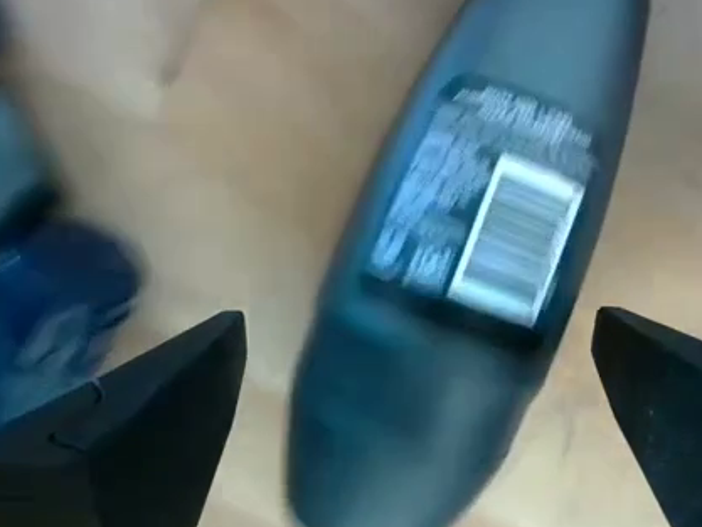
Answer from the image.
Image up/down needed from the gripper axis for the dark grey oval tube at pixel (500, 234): Up.
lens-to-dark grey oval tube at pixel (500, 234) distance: 0.086 m.
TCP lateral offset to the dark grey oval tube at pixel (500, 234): Right 0.008 m.
